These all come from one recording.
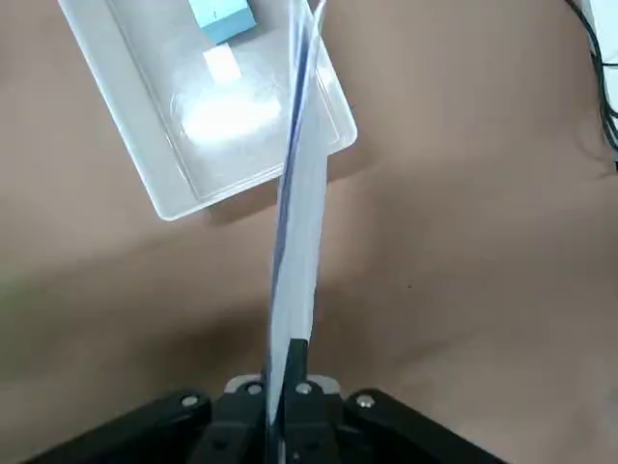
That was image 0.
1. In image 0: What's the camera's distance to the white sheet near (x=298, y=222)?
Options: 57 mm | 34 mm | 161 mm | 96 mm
161 mm
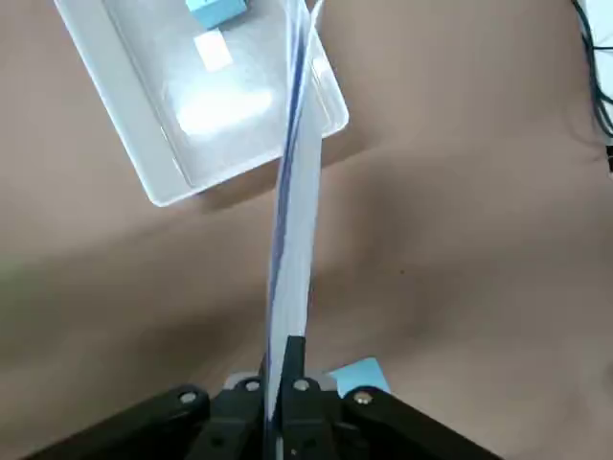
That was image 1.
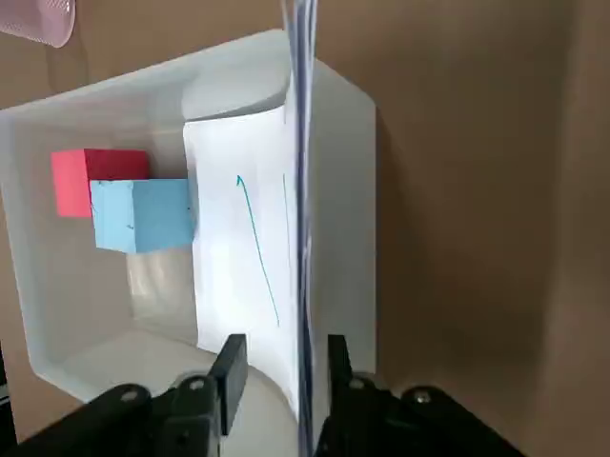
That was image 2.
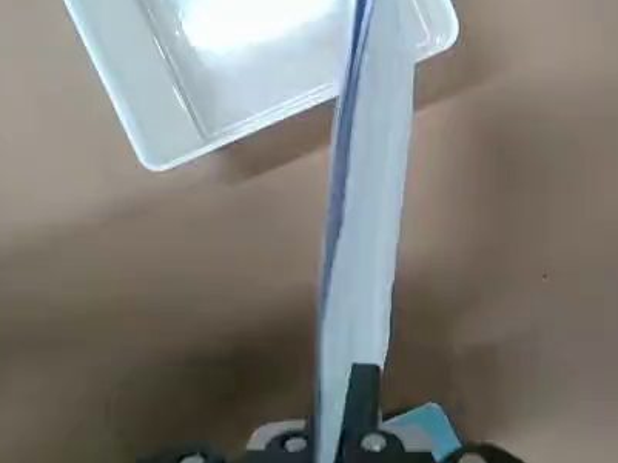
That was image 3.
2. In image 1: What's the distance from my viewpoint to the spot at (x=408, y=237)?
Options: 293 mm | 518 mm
518 mm
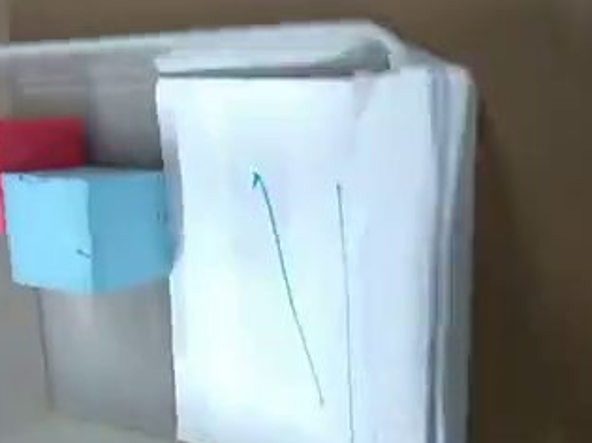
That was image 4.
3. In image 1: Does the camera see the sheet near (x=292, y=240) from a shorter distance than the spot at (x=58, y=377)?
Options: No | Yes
Yes
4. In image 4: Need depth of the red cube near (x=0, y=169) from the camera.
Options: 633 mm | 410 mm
410 mm
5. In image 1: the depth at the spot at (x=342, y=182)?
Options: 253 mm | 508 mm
508 mm
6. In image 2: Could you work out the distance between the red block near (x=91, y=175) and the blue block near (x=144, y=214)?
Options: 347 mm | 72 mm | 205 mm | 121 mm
72 mm
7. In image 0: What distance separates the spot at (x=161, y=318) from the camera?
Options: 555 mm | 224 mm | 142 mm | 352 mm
555 mm
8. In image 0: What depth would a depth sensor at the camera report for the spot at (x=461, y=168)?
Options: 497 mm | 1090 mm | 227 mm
497 mm
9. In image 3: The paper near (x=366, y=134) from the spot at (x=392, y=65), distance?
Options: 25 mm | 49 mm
25 mm
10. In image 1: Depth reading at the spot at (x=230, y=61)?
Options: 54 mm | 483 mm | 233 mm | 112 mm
483 mm
